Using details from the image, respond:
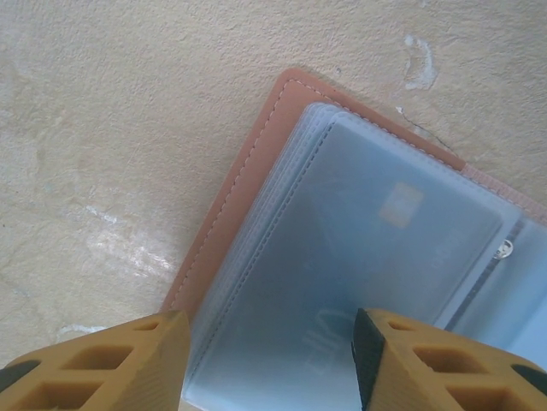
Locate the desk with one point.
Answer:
(103, 128)

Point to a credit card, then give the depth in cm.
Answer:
[376,248], 9.1 cm

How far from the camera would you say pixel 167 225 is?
10.6 cm

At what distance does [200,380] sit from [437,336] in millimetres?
68

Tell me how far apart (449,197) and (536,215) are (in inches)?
1.38

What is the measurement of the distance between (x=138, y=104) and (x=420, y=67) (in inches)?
3.24

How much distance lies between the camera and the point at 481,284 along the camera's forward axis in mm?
93

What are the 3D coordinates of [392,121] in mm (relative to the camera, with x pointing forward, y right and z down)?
(97, 35, -24)

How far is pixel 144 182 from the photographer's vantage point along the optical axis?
104mm

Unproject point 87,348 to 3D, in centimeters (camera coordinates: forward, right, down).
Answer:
(7.0, -3.9, 3.0)

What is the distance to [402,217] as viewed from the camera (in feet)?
0.292

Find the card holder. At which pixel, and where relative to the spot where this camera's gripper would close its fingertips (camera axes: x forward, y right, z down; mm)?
(244, 183), offset (9, -9, -40)

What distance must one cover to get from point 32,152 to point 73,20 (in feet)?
0.137

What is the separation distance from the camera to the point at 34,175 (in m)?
0.106

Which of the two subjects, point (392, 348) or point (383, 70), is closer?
point (392, 348)

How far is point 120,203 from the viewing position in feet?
0.347

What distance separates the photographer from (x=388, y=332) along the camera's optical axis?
7.6cm

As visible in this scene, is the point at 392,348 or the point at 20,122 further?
the point at 20,122

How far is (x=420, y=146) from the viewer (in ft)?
0.321
